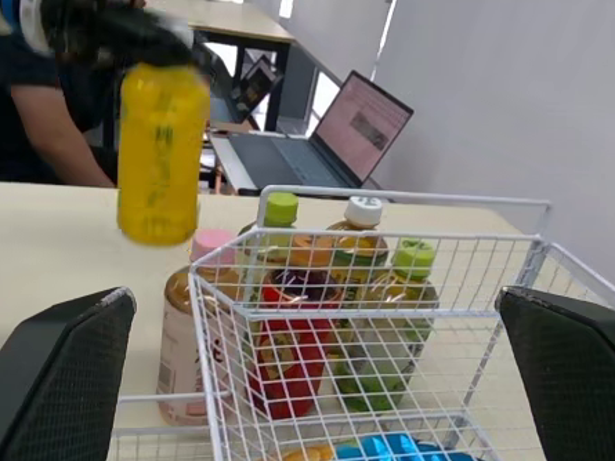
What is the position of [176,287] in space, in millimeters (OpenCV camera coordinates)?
(-90, 39, 363)

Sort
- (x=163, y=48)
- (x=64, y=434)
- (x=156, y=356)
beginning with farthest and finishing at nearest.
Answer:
(x=156, y=356) > (x=163, y=48) > (x=64, y=434)

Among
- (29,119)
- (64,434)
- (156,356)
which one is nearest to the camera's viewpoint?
(64,434)

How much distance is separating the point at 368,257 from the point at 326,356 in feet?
0.277

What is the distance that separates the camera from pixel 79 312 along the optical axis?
77mm

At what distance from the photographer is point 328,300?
38.1 cm

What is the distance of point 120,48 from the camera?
0.346 metres

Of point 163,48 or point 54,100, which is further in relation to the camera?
point 54,100

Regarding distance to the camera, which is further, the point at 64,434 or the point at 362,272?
the point at 362,272

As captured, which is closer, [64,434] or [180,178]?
[64,434]

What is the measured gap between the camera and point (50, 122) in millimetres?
938

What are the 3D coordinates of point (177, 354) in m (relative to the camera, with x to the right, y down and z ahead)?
(-0.093, 0.088, 0.377)

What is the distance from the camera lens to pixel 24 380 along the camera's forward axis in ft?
0.202

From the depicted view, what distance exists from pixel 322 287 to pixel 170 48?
0.187 m

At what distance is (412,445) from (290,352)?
0.449 ft

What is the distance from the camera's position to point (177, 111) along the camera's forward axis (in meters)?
0.343

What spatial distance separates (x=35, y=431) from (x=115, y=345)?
0.099 ft

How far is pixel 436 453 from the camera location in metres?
0.285

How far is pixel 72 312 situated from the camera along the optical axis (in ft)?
0.252

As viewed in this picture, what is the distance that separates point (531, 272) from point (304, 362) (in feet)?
0.529

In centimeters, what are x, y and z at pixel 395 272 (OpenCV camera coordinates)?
(6.6, 3.2, 40.8)

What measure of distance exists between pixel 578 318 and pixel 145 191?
0.329 m

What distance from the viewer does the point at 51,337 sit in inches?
2.73
